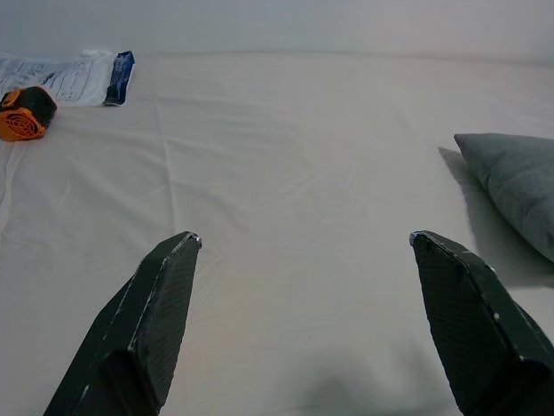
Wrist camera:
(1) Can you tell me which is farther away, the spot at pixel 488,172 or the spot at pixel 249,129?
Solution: The spot at pixel 249,129
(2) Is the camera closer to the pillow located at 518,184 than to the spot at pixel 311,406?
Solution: No
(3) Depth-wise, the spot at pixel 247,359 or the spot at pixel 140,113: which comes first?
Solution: The spot at pixel 247,359
